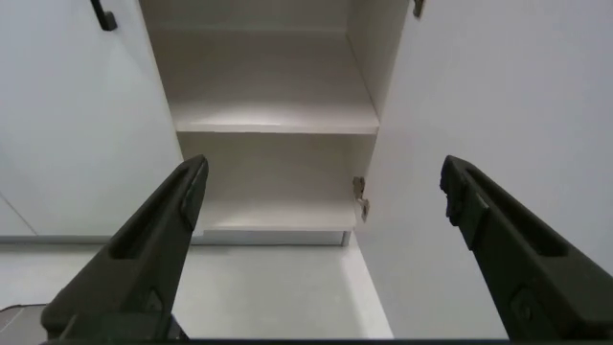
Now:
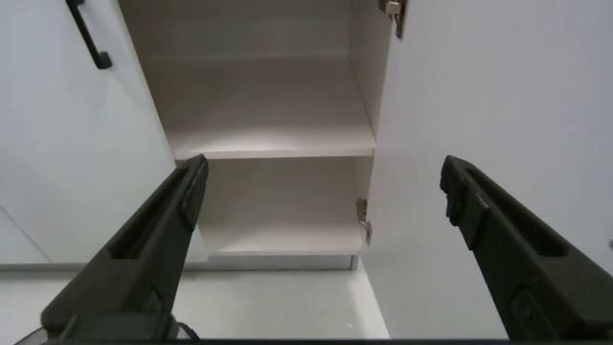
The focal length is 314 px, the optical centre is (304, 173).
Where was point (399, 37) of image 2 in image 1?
[417, 16]
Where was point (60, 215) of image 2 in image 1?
[50, 185]
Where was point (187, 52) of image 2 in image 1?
[181, 20]
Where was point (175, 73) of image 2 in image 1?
[170, 42]
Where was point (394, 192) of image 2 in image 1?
[397, 170]
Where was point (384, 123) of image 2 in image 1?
[390, 102]
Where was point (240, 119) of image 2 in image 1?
[242, 93]
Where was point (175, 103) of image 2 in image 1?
[172, 74]
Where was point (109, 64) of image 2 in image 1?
[114, 26]
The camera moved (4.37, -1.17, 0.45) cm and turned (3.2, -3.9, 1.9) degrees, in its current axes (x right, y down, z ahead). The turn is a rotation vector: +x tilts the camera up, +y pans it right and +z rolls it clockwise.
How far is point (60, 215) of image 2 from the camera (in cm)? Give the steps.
Same point in image 1: (50, 185)
Lens distortion: small
With the camera's turn undone = (50, 185) rotated by (-3.2, 3.9, -1.9) degrees = (83, 209)
Disparity in x = 83 - 60 = 23 px
Pixels from centre = 83 - 304 = -221 px
Depth = (focal length · move right - pixels from centre · move ahead) / disparity = (314 · 4.37 - (-221) · 0.45) / 23 = (1372.18 - (-99.45)) / 23 = 1471.63 / 23 = 64.0 cm
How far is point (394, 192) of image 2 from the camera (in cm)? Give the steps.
Same point in image 1: (397, 170)
Lens distortion: small
With the camera's turn undone = (397, 170) rotated by (-3.2, 3.9, -1.9) degrees = (421, 184)
Disparity in x = 421 - 394 = 27 px
Pixels from centre = 421 - 304 = 117 px
Depth = (focal length · move right - pixels from centre · move ahead) / disparity = (314 · 4.37 - 117 · 0.45) / 27 = (1372.18 - 52.65) / 27 = 1319.53 / 27 = 48.9 cm
